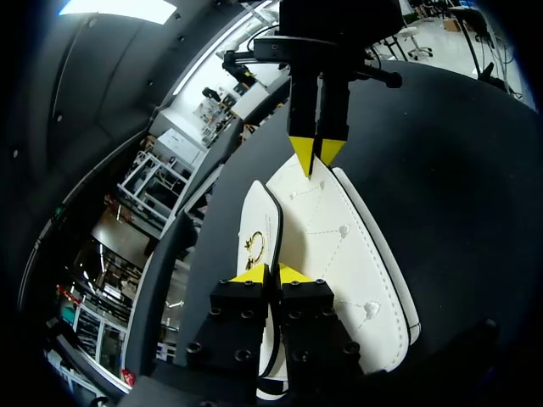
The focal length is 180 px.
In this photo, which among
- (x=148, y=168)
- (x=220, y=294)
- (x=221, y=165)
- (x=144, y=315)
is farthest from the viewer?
(x=148, y=168)

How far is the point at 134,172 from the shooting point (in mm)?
3331

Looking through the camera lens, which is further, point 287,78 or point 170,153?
point 170,153

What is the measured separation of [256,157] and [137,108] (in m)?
6.010

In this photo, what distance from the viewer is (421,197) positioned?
115mm

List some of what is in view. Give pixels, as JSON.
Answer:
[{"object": "gold ring clasp", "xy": [255, 246]}]

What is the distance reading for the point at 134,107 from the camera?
12.095 feet

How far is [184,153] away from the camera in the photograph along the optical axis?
4.756 metres

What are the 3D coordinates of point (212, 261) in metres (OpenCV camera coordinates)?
(-0.121, 0.123, 0.343)

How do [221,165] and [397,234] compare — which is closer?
[397,234]

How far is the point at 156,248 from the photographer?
130.2cm

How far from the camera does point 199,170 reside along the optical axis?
1.829 metres

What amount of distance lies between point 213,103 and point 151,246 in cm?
452.3

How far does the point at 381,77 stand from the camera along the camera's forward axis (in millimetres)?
109

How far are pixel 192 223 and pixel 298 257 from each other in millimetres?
1150

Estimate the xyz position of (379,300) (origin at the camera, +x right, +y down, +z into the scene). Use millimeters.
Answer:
(49, 44, 61)

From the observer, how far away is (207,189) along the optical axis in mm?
1283

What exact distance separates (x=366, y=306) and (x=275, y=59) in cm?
17.3
